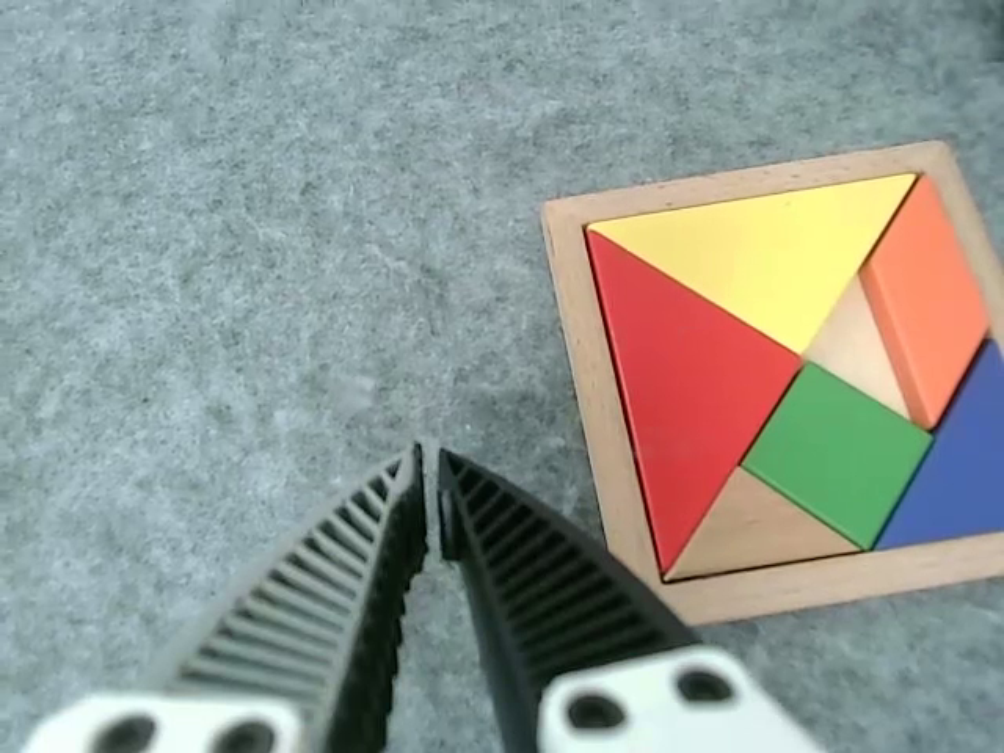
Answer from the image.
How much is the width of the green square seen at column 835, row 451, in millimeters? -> 35 mm
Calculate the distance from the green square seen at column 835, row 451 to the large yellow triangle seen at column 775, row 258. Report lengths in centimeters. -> 5.4 cm
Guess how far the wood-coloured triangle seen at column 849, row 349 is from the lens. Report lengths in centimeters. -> 18.6 cm
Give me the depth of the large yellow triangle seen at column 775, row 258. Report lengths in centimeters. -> 19.4 cm
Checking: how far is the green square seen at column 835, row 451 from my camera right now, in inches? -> 7.0 in
